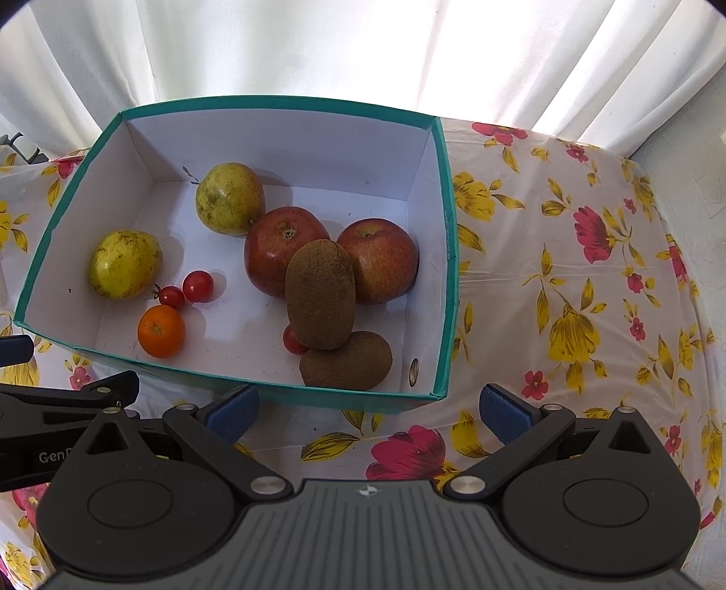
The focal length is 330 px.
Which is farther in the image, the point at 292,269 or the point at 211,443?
the point at 292,269

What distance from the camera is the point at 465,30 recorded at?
26.4 centimetres

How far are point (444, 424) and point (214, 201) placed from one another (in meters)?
0.260

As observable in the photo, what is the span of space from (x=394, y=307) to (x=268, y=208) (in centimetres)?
15.3

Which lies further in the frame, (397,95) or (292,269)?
(397,95)

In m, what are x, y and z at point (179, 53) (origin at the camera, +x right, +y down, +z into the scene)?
(-0.201, -0.268, 0.242)

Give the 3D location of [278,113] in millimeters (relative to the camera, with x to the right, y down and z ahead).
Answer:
(-72, -154, 233)

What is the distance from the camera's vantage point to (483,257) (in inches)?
12.41

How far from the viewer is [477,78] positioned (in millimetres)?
331

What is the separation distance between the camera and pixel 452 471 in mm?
241

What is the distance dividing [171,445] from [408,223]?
28.6cm

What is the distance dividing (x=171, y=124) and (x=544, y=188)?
0.419 meters

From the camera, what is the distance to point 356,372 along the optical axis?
230 millimetres

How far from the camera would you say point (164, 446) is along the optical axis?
7.3cm

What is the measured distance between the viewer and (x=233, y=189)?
0.248m

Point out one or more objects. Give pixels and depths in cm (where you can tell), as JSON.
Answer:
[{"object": "cherry tomato", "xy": [292, 341]}, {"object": "small orange", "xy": [160, 330], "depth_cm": 22.2}, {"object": "kiwi", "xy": [321, 294], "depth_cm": 20.7}]

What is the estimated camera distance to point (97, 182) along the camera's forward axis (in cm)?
21.0

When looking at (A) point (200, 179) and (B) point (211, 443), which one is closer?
(B) point (211, 443)
